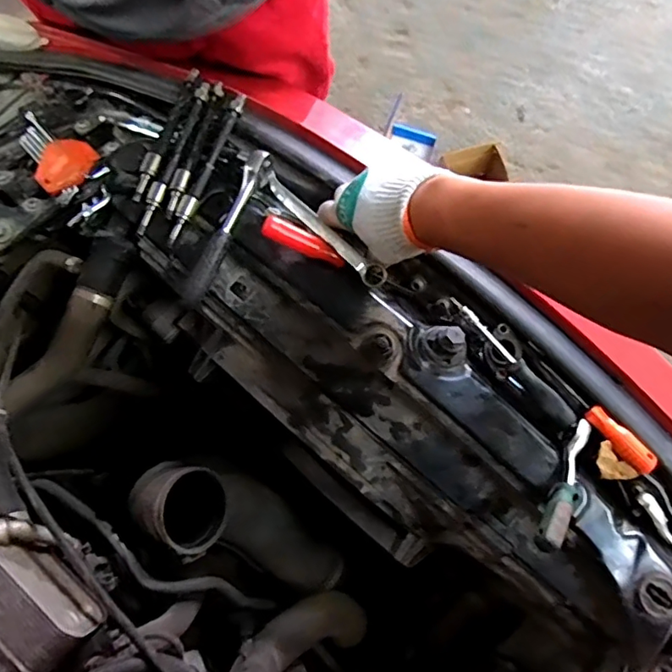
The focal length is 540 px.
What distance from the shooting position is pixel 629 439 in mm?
528

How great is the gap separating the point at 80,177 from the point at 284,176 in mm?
216

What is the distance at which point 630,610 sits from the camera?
49.4 centimetres

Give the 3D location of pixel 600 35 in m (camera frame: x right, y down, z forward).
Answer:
(0.664, -0.755, 1.343)

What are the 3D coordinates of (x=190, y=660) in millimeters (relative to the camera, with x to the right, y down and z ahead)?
(-149, 334, 550)

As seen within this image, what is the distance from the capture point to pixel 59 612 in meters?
0.443

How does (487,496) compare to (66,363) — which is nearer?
(487,496)

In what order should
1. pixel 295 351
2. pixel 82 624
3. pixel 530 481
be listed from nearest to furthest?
pixel 82 624
pixel 530 481
pixel 295 351

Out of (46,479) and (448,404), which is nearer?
(448,404)

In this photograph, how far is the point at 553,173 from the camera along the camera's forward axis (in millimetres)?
1320

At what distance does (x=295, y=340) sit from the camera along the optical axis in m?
0.574

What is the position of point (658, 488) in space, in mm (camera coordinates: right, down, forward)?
(324, 153, 537)

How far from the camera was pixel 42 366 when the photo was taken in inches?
23.02

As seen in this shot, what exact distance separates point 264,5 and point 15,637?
64.0 cm

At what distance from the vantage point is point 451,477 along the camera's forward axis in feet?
1.802

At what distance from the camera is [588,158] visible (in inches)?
51.91

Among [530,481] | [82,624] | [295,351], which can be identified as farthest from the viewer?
[295,351]

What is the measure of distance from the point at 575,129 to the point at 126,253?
1.181 meters

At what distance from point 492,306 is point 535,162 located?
907 millimetres

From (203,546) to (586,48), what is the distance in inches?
56.92

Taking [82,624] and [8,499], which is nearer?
[82,624]

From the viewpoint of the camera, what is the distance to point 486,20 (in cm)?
137.7

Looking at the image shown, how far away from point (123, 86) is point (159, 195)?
176 mm
